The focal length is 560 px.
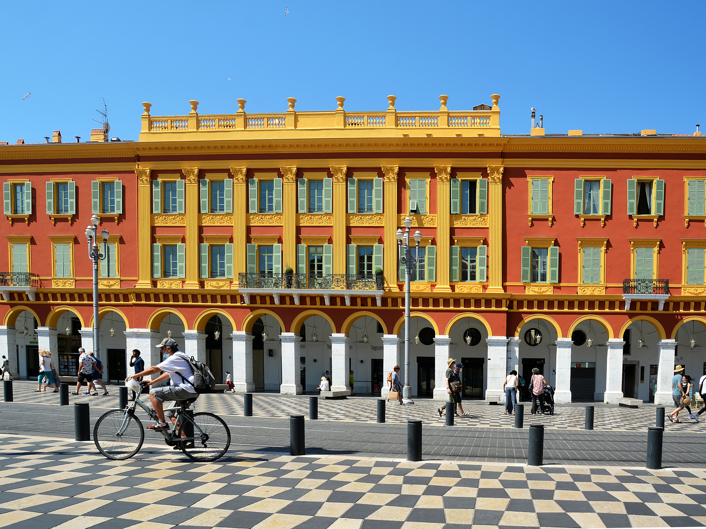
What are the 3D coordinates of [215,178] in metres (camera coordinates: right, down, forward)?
(-7.53, -4.73, 30.55)

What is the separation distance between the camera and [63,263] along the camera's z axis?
3151 cm

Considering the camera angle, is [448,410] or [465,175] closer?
[448,410]

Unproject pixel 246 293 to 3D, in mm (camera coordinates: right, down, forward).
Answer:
(-5653, 1550, 29749)

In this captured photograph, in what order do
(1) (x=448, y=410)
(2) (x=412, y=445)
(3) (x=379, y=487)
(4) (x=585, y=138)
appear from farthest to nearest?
(4) (x=585, y=138)
(1) (x=448, y=410)
(2) (x=412, y=445)
(3) (x=379, y=487)

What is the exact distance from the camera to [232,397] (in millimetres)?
26575

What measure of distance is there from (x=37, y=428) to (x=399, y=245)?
19.0 metres

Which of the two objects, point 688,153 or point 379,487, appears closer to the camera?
point 379,487

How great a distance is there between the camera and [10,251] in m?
31.9

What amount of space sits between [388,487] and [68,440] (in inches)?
286

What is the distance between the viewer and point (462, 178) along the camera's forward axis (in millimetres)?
29598

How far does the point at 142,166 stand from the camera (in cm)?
3075

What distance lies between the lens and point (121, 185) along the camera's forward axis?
31107 millimetres

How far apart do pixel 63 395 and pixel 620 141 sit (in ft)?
90.9

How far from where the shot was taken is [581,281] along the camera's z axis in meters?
29.2

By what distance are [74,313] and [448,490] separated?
30868mm

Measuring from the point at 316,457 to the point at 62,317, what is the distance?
2900cm

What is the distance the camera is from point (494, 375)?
94.3 ft

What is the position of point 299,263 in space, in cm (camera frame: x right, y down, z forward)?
(-289, -4, 3000)

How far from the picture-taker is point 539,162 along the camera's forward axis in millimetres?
29473

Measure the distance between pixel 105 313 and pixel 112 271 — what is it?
2725 mm

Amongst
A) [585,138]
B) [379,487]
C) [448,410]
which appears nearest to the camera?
[379,487]
